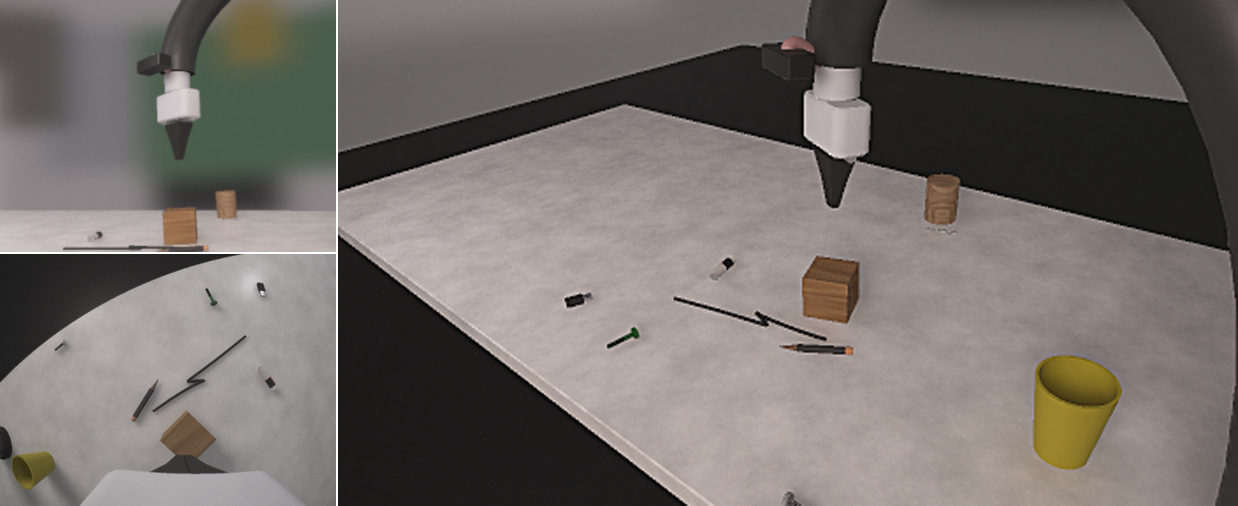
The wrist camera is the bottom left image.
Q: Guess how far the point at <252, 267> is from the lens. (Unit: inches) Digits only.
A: 13.2
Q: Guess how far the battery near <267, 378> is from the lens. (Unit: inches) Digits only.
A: 11.4
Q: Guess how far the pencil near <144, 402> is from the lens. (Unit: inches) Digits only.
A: 11.9
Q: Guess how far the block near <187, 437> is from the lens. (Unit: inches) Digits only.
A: 9.5
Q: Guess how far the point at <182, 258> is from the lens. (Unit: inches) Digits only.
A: 51.9
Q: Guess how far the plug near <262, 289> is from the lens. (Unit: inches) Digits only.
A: 12.5
